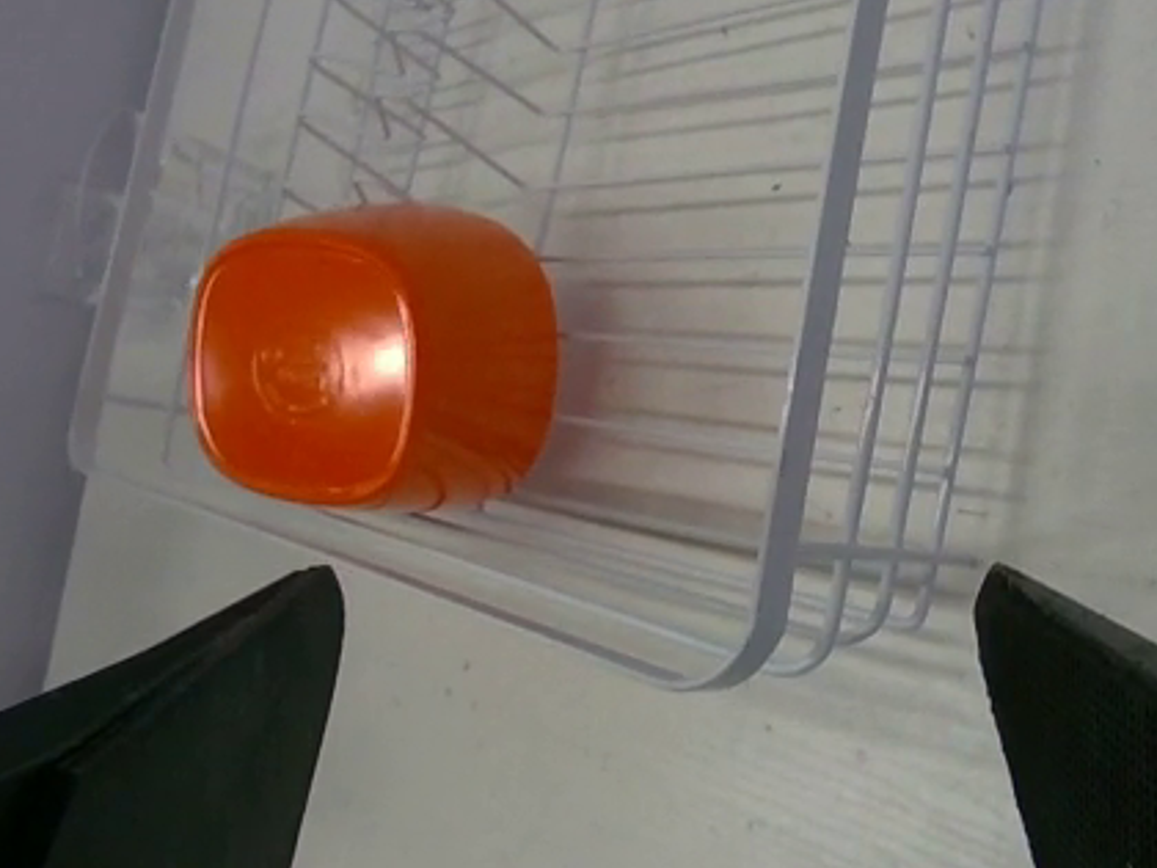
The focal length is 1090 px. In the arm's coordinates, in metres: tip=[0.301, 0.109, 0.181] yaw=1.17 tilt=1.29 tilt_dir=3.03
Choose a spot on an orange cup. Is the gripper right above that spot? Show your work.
Orange cup: pixel (373, 345)
Where the gripper would land: (1135, 651)
Gap right in the image ≈ -0.165 m
Gap up in the image ≈ 0.091 m
Image right, in the arm's axes = (cos(yaw), sin(yaw)) = (cos(1.17), sin(1.17)) = (0.390, 0.921)
Image up, in the arm's axes = (-sin(yaw), cos(yaw)) = (-0.921, 0.390)
Move = gap right × image right + gap up × image up = -0.165 × (0.390, 0.921) + 0.091 × (-0.921, 0.390) = (-0.148, -0.116) m
Goal = tip + move = (0.301, 0.109) + (-0.148, -0.116) = (0.153, -0.007) m
Distance to move = √((-0.148)² + (-0.116)²) = 0.188 m
Lined up (within 0.02 m)? 0.188 ≥ 0.02, so no
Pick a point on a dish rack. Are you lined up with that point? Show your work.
Dish rack: pixel (714, 42)
Where the gripper would land: (1135, 651)
Gap right in the image ≈ -0.123 m
Gap up in the image ≈ 0.232 m
Image right, in the arm's axes = (cos(yaw), sin(yaw)) = (cos(1.17), sin(1.17)) = (0.390, 0.921)
Image up, in the arm's axes = (-sin(yaw), cos(yaw)) = (-0.921, 0.390)
Move = gap right × image right + gap up × image up = -0.123 × (0.390, 0.921) + 0.232 × (-0.921, 0.390) = (-0.262, -0.023) m
Goal = tip + move = (0.301, 0.109) + (-0.262, -0.023) = (0.039, 0.086) m
Distance to move = √((-0.262)² + (-0.023)²) = 0.263 m
Lined up (within 0.02 m)? 0.263 ≥ 0.02, so no
